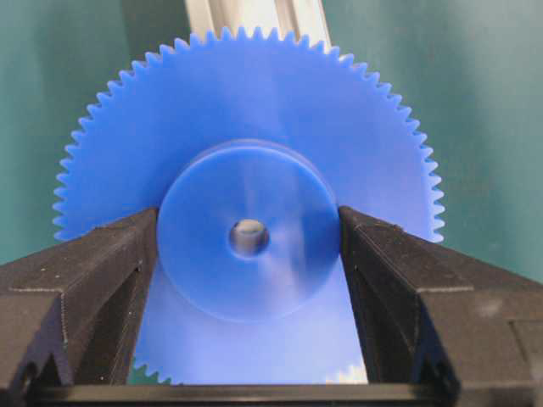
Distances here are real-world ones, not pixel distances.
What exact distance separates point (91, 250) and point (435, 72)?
186mm

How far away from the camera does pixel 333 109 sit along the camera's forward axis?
17.0 centimetres

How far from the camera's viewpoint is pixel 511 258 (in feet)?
0.738

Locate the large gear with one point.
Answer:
(247, 153)

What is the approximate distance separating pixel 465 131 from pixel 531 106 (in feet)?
0.095

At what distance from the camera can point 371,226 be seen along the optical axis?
14.1 centimetres

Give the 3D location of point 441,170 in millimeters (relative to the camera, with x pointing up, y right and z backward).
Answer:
(13, 79, -239)

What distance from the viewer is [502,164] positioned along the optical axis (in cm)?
23.2

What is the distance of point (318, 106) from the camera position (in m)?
0.170

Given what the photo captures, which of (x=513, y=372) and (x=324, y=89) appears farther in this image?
(x=324, y=89)

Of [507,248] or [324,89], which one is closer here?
[324,89]

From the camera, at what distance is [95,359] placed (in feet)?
0.409

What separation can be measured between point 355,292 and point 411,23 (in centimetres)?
15.6

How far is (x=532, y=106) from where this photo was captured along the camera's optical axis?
232 millimetres

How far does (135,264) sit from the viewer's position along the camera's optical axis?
0.487ft

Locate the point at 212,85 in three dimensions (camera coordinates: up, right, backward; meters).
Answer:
(0.036, -0.016, -0.170)

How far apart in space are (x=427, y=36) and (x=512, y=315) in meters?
0.189
